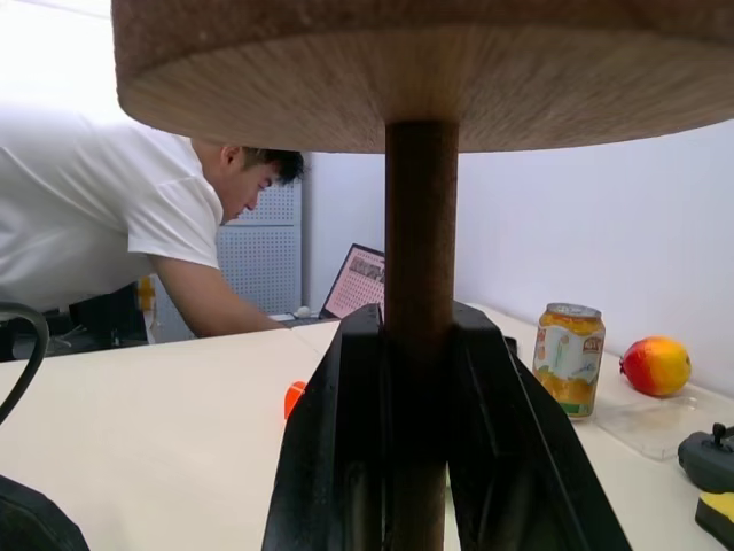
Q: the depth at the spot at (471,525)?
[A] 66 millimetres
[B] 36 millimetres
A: [A] 66 millimetres
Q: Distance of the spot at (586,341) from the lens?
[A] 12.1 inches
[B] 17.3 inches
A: [B] 17.3 inches
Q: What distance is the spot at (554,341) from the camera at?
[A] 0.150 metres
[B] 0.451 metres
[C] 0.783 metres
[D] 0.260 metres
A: [B] 0.451 metres
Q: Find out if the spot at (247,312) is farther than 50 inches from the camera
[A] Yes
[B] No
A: [B] No
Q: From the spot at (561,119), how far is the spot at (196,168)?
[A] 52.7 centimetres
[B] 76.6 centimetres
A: [B] 76.6 centimetres
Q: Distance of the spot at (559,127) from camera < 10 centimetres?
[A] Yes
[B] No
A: [A] Yes
